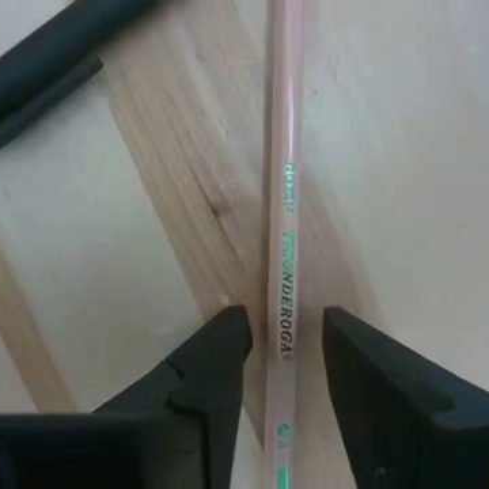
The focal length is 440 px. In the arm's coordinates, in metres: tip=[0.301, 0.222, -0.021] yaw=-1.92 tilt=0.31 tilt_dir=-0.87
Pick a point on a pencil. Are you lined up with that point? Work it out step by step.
Pencil: at (283, 258)
Going straight down, the gripper lands at: (285, 322)
Offset right in the picture: about -0.002 m
Offset up in the picture: about 0.016 m
Picture right, in the arm's axes = (cos(yaw), sin(yaw)) = (cos(-1.92), sin(-1.92)) = (-0.342, -0.940)
Picture up, in the arm's axes = (-sin(yaw), cos(yaw)) = (0.940, -0.342)
Move = offset right * picture right + offset up * picture up = -0.002 * (-0.342, -0.940) + 0.016 * (0.940, -0.342) = (0.016, -0.004) m
Target = tip + move = (0.301, 0.222) + (0.016, -0.004) = (0.317, 0.218) m
Distance to move = sqrt(0.016^2 + (-0.004)^2) = 0.016 m
Lined up (within 0.02 m)? 0.016 < 0.02, so yes
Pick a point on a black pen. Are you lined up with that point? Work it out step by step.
Black pen: at (21, 75)
Going straight down, the gripper lands at: (285, 322)
Offset right in the picture: about -0.057 m
Offset up in the picture: about 0.054 m
Picture right, in the arm's axes = (cos(yaw), sin(yaw)) = (cos(-1.92), sin(-1.92)) = (-0.342, -0.940)
Picture up, in the arm's axes = (-sin(yaw), cos(yaw)) = (0.940, -0.342)
Move = offset right * picture right + offset up * picture up = -0.057 * (-0.342, -0.940) + 0.054 * (0.940, -0.342) = (0.070, 0.035) m
Target = tip + move = (0.301, 0.222) + (0.070, 0.035) = (0.371, 0.257) m
Distance to move = sqrt(0.070^2 + 0.035^2) = 0.078 m
Lined up (within 0.02 m)? 0.078 >= 0.02, so no
